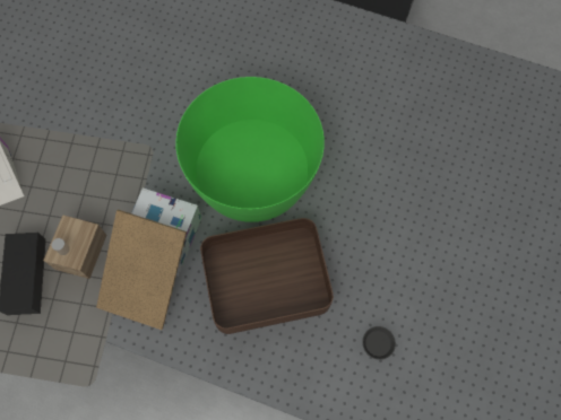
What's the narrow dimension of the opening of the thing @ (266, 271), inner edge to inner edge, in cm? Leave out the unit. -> 15
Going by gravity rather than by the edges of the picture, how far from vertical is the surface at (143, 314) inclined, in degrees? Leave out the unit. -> 56
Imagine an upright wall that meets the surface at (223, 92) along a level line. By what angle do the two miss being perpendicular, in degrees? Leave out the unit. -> 83
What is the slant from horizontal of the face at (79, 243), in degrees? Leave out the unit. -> 0
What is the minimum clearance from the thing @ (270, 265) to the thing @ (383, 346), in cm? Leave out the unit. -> 7
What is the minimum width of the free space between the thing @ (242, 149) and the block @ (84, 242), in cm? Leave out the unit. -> 16
